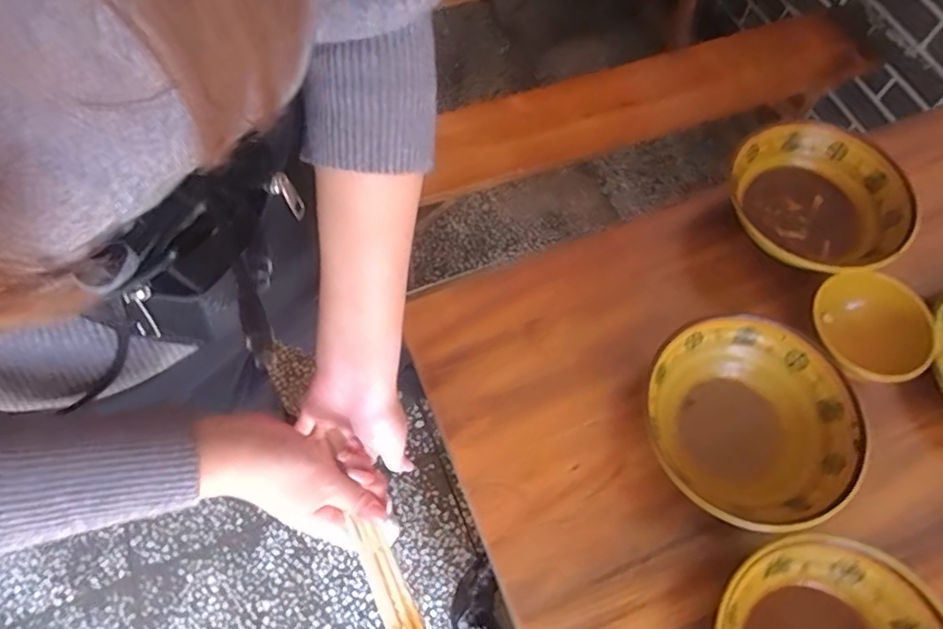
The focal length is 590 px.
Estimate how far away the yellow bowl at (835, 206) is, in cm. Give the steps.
Edges: (731, 196), (916, 197)
Actual span ~ 19.7 cm
Span in pixels = sqrt((916 - 731)**2 + (197 - 196)**2) = 185 px
Distance from the camera = focal length * actual span / span in pixels = 590 * 19.7 / 185 = 62.8 cm
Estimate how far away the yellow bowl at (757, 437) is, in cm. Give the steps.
Edges: (647, 420), (866, 421)
Actual span ~ 19.8 cm
Span in pixels = sqrt((866 - 647)**2 + (421 - 420)**2) = 219 px
Distance from the camera = focal length * actual span / span in pixels = 590 * 19.8 / 219 = 53.3 cm
